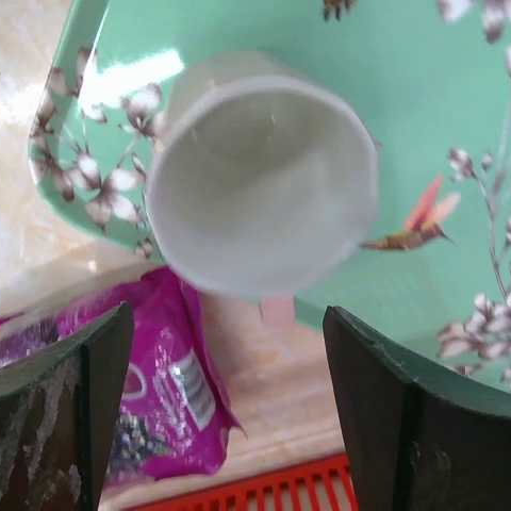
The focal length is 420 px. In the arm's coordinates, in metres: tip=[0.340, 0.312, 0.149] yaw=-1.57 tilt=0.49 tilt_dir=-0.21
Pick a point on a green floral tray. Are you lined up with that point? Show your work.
Green floral tray: at (463, 85)
Going straight down, the gripper lands at: (225, 295)
Offset right in the image ≈ 0.149 m
Offset up in the image ≈ 0.078 m
Image right, in the arm's axes = (cos(yaw), sin(yaw)) = (cos(-1.57), sin(-1.57)) = (0.001, -1.000)
Image up, in the arm's axes = (-sin(yaw), cos(yaw)) = (1.000, 0.001)
Move = offset right × image right + offset up × image up = 0.149 × (0.001, -1.000) + 0.078 × (1.000, 0.001) = (0.078, -0.149) m
New position = tip + move = (0.340, 0.312) + (0.078, -0.149) = (0.418, 0.163) m
Length of the move = √(0.078² + (-0.149)²) = 0.168 m
Lined up (within 0.02 m)? 0.168 ≥ 0.02, so no
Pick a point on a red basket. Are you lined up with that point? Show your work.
Red basket: at (318, 484)
Going straight down, the gripper lands at: (225, 295)
Offset right in the image ≈ 0.085 m
Offset up in the image ≈ -0.230 m
Image right, in the arm's axes = (cos(yaw), sin(yaw)) = (cos(-1.57), sin(-1.57)) = (0.001, -1.000)
Image up, in the arm's axes = (-sin(yaw), cos(yaw)) = (1.000, 0.001)
Move = offset right × image right + offset up × image up = 0.085 × (0.001, -1.000) + (-0.230) × (1.000, 0.001) = (-0.230, -0.085) m
New position = tip + move = (0.340, 0.312) + (-0.230, -0.085) = (0.110, 0.227) m
Length of the move = √((-0.230)² + (-0.085)²) = 0.245 m
Lined up (within 0.02 m)? 0.245 ≥ 0.02, so no
